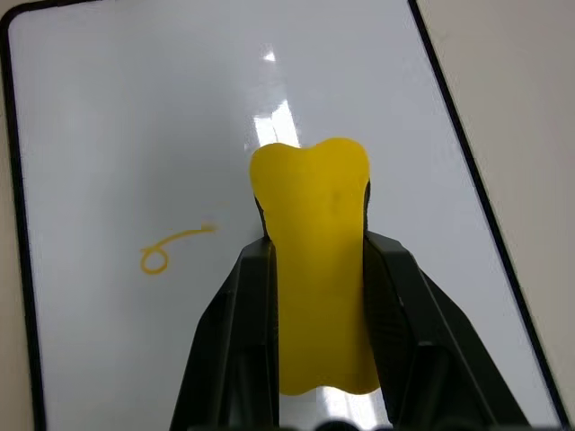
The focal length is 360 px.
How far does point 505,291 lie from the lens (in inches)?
6.04

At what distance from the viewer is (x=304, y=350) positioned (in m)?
0.089

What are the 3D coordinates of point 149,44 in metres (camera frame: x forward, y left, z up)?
(0.165, 0.063, 0.081)

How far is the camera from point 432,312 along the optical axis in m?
0.066

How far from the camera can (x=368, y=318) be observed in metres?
0.086

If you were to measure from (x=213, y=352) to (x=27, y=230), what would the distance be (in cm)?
12.6

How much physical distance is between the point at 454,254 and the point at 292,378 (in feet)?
0.326

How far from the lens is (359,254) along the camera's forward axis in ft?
0.304

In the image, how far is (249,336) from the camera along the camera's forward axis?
0.206 feet

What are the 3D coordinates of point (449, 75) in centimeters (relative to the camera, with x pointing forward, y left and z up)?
(17.6, -8.3, 7.0)

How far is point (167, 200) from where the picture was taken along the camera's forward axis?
152mm

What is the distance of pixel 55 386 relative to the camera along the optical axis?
0.442 ft

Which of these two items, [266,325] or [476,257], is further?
[476,257]

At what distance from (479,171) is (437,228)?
0.123 ft

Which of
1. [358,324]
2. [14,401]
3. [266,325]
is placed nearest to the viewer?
[266,325]

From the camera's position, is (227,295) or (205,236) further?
(205,236)

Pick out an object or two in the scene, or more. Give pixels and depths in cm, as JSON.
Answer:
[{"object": "eraser", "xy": [320, 260], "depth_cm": 9.2}]

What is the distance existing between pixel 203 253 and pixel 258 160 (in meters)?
0.066
